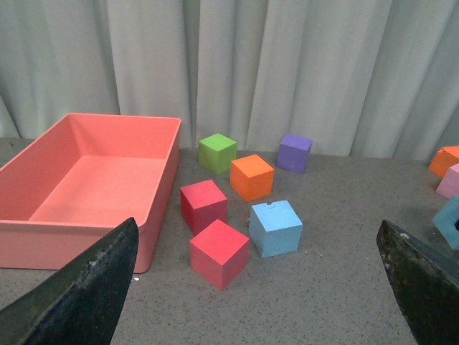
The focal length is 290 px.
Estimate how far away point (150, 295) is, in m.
0.379
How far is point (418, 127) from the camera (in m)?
0.703
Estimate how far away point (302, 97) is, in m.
0.662
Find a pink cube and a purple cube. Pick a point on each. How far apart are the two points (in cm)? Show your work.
Pink cube: at (219, 251), depth ≈ 37.6 cm
Purple cube: at (295, 146), depth ≈ 62.2 cm
Gap in the image plane ≈ 22.6 cm
Depth gap = 62.2 − 37.6 = 24.6 cm
Distance = √(gap in the image plane² + depth gap²) = √(22.6² + 24.6²) = 33.4 cm
